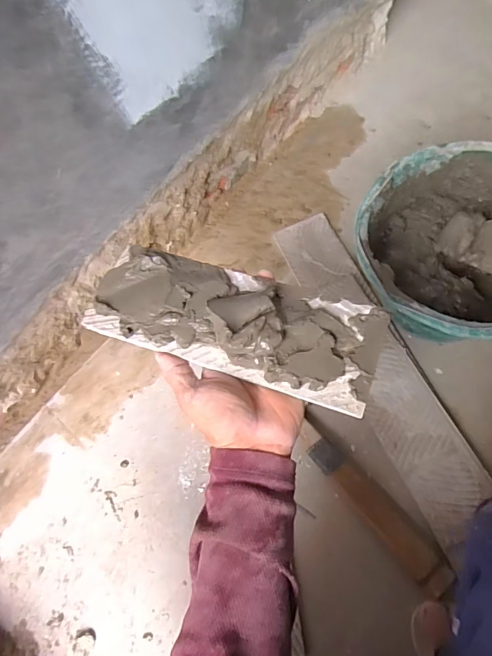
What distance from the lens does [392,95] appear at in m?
0.83

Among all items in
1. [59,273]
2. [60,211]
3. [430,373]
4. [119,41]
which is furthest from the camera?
[430,373]

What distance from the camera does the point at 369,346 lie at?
0.34 metres

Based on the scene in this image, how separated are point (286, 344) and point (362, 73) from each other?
76.4 cm

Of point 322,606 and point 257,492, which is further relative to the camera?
point 322,606

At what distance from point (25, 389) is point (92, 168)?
361 millimetres

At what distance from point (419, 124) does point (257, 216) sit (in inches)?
13.88

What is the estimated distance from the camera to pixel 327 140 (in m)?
0.82

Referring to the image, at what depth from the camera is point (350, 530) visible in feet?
1.81

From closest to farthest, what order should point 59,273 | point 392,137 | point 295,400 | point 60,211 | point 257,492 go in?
point 257,492 < point 295,400 < point 60,211 < point 59,273 < point 392,137

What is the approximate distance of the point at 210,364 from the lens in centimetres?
35.3

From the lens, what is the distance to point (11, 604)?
0.57 meters

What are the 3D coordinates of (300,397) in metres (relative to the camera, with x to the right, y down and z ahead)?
(0.042, 0.054, 0.332)

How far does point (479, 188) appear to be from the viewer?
0.59 meters

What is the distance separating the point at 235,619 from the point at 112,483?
0.39 m

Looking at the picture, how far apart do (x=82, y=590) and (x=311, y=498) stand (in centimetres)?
33.1

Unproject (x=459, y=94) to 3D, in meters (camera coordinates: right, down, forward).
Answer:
(0.402, -0.441, 0.803)

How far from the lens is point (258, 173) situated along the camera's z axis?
2.645 feet

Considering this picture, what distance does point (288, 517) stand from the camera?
0.31 meters

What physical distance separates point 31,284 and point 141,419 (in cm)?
25.7

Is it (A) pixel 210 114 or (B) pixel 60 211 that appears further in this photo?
(A) pixel 210 114

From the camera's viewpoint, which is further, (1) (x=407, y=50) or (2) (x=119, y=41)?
(1) (x=407, y=50)

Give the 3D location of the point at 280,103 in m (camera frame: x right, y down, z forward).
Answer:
(0.061, -0.397, 0.753)
